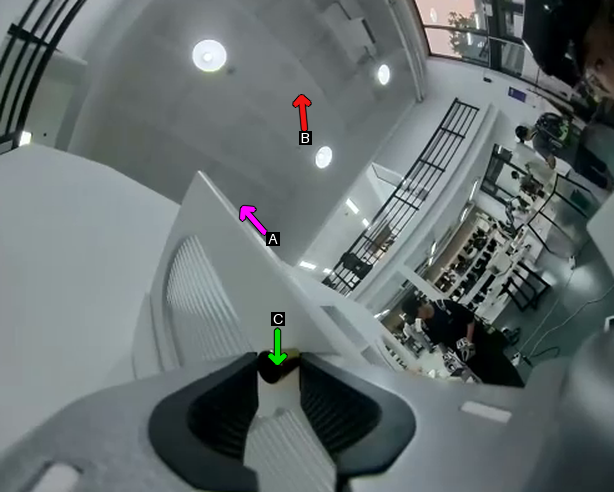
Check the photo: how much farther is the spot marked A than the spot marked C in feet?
16.7ft.

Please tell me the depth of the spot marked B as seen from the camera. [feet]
14.2ft.

